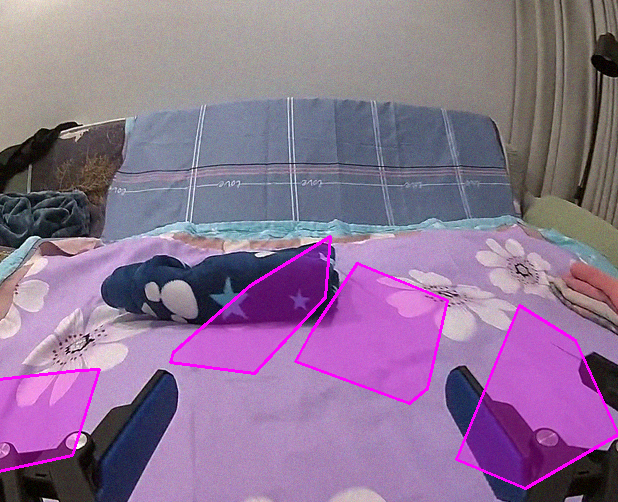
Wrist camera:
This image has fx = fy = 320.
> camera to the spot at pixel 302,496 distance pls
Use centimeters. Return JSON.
{"result_cm": 20}
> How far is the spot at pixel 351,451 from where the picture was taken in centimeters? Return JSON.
{"result_cm": 25}
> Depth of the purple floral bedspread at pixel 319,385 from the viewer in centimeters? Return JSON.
{"result_cm": 32}
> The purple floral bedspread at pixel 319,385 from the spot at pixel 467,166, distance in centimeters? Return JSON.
{"result_cm": 110}
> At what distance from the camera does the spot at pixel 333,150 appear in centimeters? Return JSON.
{"result_cm": 104}
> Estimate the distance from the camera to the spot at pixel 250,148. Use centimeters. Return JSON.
{"result_cm": 100}
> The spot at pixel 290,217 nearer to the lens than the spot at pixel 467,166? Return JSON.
{"result": true}
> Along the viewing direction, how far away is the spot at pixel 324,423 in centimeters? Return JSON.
{"result_cm": 28}
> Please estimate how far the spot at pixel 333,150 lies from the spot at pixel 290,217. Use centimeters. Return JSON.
{"result_cm": 29}
